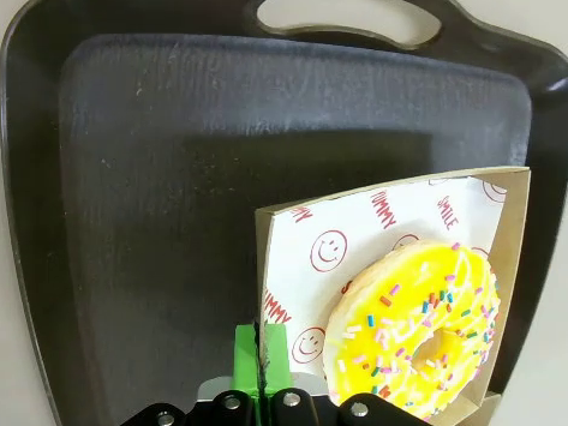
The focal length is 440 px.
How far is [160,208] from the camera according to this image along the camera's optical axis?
197 mm

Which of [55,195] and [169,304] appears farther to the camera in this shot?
[169,304]

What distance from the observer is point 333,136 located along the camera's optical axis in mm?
208

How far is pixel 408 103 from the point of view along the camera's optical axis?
0.21 m

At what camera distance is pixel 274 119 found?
19.8cm

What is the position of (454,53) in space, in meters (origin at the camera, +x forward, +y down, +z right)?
(0.205, -0.083, 0.089)

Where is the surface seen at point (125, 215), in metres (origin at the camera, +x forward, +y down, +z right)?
(0.193, 0.001, -0.074)

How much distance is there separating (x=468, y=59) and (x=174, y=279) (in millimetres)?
192

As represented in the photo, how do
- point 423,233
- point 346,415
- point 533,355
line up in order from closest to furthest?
point 346,415
point 423,233
point 533,355

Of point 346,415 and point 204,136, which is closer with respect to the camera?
point 346,415

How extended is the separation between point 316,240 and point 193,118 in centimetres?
8.1

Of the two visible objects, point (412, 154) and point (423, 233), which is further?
point (412, 154)

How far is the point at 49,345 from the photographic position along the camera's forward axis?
0.18 m

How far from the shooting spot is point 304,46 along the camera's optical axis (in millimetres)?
192

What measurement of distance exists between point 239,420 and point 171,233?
4.89 inches

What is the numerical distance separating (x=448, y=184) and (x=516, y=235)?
5.4cm

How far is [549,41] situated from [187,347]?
0.29m

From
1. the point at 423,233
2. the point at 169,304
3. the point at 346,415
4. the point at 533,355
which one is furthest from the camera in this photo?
the point at 533,355

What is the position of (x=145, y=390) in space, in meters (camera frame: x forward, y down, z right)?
(0.223, 0.100, -0.077)

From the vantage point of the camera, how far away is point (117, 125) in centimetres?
18.1

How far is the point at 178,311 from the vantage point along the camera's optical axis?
21.5cm

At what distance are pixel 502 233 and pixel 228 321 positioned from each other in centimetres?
14.7

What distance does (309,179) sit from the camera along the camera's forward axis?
0.21 m
